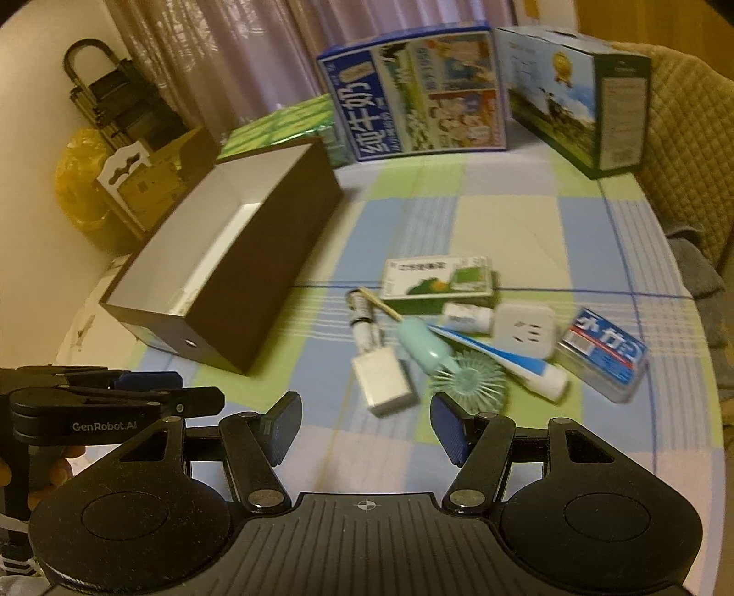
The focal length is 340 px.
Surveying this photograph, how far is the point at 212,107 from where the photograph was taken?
57.70 inches

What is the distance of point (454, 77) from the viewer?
42.0cm

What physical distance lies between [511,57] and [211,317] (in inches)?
24.96

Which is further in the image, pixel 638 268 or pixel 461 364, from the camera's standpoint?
pixel 638 268

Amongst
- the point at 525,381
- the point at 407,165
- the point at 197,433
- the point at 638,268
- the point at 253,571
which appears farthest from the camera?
the point at 407,165

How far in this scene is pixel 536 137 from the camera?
51.0cm

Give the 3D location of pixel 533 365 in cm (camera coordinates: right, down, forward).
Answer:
(13.8, 4.0, 26.2)

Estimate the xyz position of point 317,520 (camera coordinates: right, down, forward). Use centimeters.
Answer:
(-0.9, 3.5, 5.2)

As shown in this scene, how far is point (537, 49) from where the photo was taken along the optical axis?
358 mm

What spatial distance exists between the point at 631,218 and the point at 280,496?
1.645ft

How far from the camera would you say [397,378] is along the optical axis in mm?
301

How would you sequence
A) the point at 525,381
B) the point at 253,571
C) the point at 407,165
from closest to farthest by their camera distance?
the point at 253,571, the point at 525,381, the point at 407,165

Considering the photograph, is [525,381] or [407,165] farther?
[407,165]

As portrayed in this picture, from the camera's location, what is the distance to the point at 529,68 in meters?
0.413

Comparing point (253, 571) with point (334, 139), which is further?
point (334, 139)

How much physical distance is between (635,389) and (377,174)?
504 mm

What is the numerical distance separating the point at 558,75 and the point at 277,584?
1.907 ft

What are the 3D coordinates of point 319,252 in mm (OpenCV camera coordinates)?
(-68, -92, 481)

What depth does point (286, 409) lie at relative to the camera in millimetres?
118

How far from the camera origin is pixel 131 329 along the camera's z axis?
42.2 cm

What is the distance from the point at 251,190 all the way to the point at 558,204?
531 millimetres

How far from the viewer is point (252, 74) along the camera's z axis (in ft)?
4.243

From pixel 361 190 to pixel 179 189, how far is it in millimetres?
922
